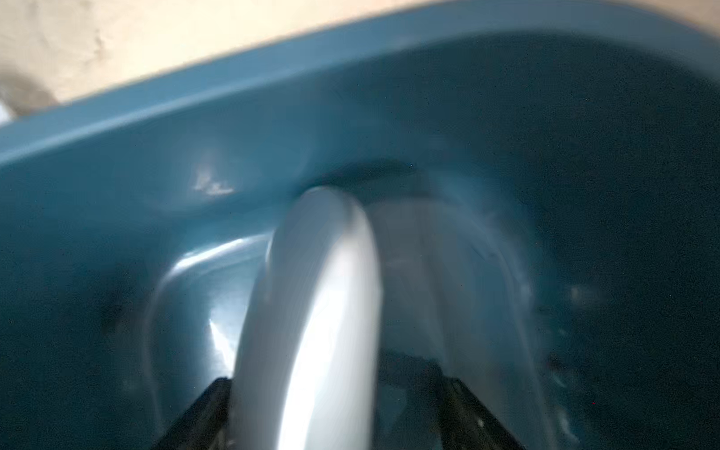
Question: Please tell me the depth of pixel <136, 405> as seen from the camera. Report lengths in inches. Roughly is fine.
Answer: About 4 inches from the camera.

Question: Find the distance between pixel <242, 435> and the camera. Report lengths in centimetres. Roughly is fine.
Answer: Roughly 7 centimetres from the viewpoint.

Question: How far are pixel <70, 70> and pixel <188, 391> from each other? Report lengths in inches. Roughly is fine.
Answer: Looks like 5 inches.

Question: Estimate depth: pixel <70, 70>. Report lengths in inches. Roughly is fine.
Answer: I'd say 4 inches.

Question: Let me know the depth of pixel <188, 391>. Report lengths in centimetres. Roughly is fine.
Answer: Roughly 10 centimetres from the viewpoint.

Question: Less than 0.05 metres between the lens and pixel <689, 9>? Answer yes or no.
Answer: no

